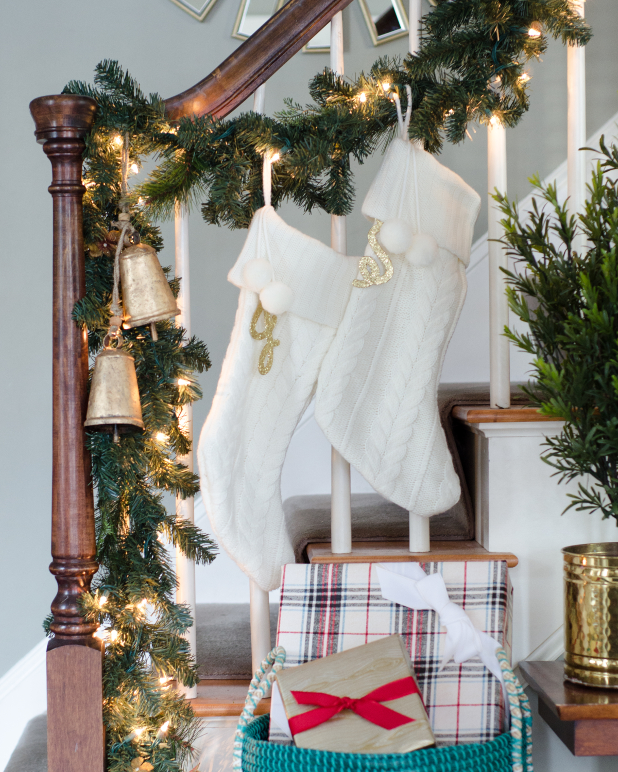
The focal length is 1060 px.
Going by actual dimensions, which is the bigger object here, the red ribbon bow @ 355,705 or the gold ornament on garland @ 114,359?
gold ornament on garland
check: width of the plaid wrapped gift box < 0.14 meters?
No
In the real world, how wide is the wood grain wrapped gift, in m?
0.18
